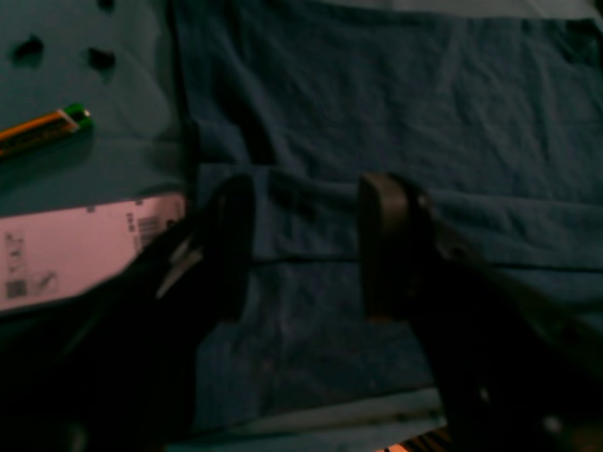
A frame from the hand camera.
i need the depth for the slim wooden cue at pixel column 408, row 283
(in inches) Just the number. Not in this picture
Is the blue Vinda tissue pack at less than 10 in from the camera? Not in view
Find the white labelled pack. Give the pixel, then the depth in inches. column 34, row 258, 6.7 in
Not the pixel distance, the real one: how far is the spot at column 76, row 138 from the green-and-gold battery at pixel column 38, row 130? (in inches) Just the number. 0.7
